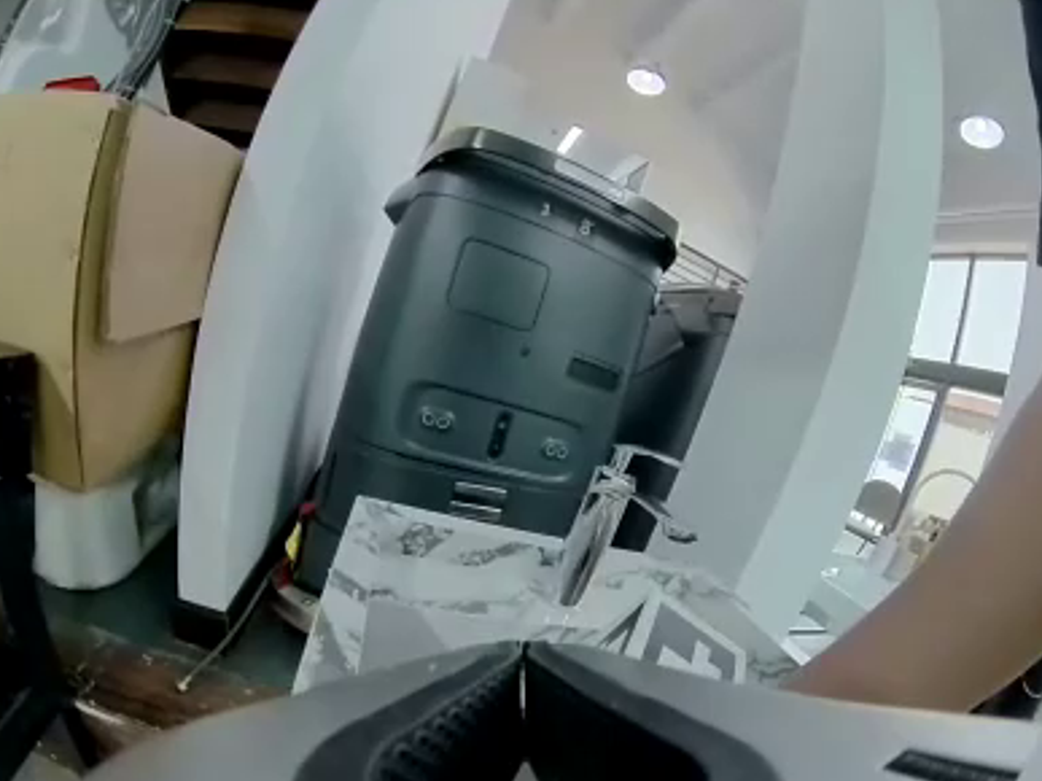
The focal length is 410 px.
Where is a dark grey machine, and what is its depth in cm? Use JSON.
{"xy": [507, 346], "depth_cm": 68.8}
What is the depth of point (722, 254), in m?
4.862
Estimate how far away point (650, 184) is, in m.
4.337
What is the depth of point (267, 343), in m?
0.587
